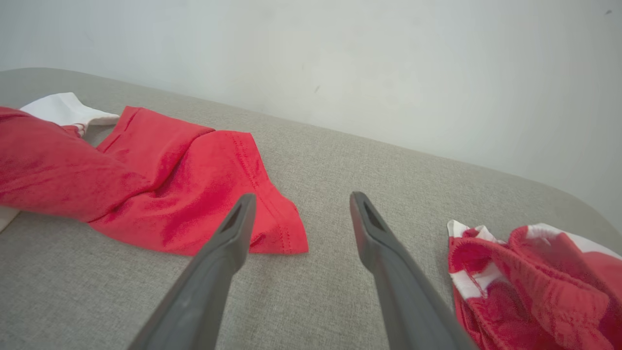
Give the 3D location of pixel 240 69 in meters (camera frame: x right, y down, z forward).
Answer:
(-0.142, -0.249, 0.478)

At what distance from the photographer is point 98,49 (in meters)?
0.555

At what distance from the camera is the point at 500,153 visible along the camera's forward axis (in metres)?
0.421

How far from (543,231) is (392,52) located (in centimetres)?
34.1

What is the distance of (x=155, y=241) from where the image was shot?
0.532 feet

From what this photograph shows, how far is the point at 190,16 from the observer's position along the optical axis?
44.1cm

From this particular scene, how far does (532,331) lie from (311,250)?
0.457 ft

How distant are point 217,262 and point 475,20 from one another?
446 millimetres

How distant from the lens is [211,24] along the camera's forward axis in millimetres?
439

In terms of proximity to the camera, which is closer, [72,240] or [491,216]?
[72,240]

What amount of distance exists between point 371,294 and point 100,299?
0.538 feet

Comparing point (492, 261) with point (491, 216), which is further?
point (491, 216)

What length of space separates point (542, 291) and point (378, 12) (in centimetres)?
40.2

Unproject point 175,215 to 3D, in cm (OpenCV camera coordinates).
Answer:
(-9.5, 1.5, 16.5)

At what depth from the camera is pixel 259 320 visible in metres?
0.139

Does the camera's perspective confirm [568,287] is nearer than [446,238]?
Yes

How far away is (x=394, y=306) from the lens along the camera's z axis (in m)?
0.068

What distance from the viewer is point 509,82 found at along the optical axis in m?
0.355

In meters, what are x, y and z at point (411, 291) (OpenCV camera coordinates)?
(0.028, 0.027, 0.066)

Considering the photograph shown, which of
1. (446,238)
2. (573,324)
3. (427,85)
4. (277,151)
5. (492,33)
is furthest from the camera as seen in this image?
(427,85)

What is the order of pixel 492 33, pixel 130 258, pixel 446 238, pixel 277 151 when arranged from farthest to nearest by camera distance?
pixel 492 33, pixel 277 151, pixel 446 238, pixel 130 258

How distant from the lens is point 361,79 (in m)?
0.423

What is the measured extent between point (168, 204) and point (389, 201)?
18.6 centimetres
